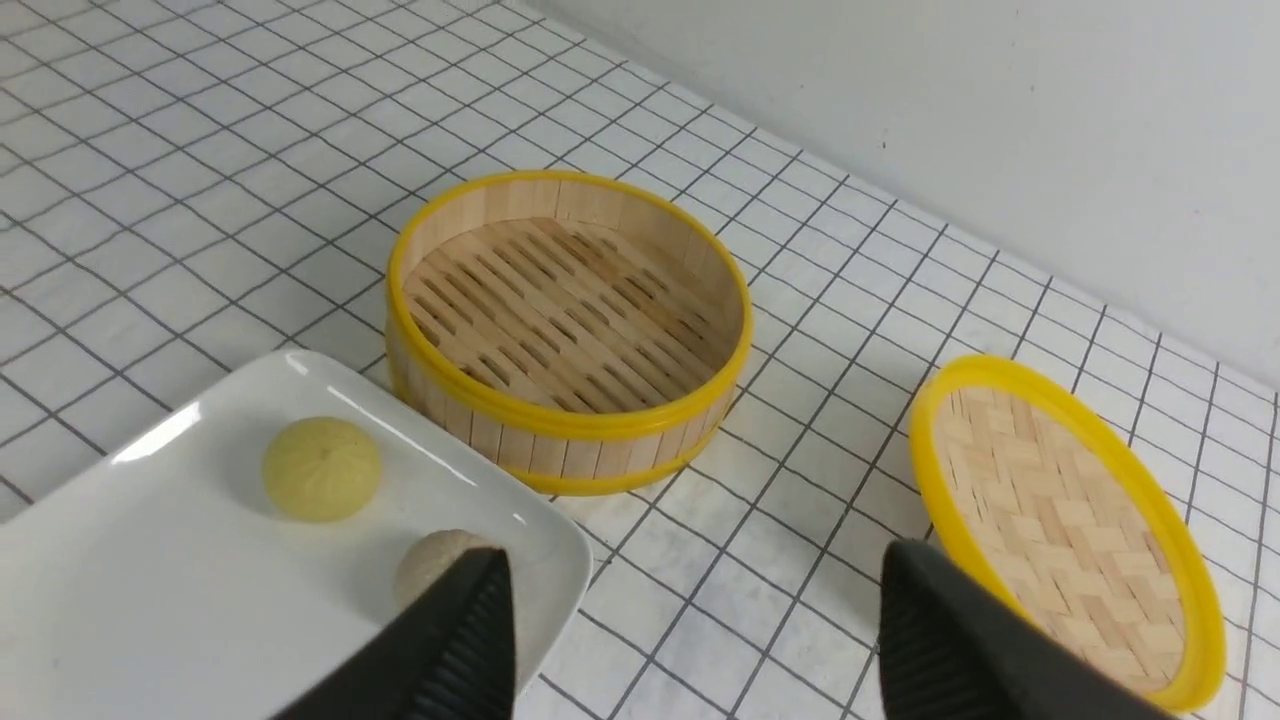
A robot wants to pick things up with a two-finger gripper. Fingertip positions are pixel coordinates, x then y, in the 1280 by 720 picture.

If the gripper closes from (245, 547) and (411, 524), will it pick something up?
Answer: No

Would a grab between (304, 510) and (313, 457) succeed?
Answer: No

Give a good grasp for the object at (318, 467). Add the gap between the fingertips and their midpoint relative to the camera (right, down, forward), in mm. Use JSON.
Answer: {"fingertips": [[242, 494], [402, 472]], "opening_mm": 78, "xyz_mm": [-176, 56, 479]}

